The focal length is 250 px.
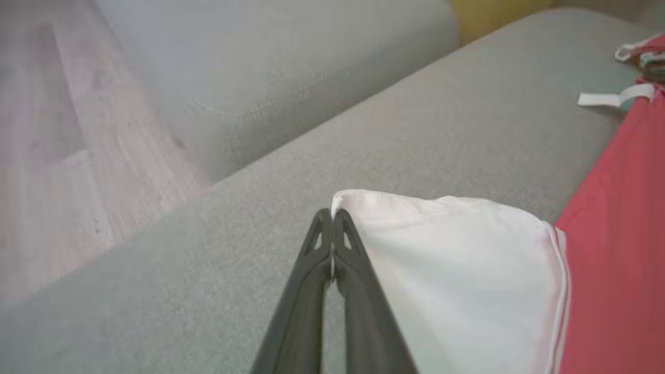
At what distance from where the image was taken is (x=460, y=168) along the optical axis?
0.686 ft

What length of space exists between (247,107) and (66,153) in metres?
0.826

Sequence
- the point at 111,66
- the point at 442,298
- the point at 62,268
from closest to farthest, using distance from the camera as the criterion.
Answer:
the point at 442,298 → the point at 62,268 → the point at 111,66

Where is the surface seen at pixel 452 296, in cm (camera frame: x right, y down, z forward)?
(7.1, 5.8, 14.7)

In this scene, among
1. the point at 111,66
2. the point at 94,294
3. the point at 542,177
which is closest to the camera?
the point at 94,294

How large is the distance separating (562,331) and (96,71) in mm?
1489

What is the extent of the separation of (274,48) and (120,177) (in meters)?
0.629

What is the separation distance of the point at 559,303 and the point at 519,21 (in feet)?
1.568

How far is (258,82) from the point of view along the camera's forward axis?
0.337m

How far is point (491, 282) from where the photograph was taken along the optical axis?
0.493 ft

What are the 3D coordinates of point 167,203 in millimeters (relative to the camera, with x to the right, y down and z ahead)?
(-425, 15, 645)

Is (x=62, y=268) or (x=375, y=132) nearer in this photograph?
(x=375, y=132)

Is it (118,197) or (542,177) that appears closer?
(542,177)

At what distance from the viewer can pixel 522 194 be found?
192 millimetres

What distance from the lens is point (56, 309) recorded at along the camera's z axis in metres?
0.174

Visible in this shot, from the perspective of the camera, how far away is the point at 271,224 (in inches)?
7.67

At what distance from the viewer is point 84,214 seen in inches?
25.05

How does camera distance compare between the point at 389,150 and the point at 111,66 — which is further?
the point at 111,66

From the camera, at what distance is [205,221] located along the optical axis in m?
0.205

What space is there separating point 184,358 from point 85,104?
115.7 cm

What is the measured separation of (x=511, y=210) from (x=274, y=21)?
42.2cm

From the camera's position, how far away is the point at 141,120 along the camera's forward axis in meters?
0.812

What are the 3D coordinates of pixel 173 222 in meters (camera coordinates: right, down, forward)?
(-0.133, 0.020, 0.210)
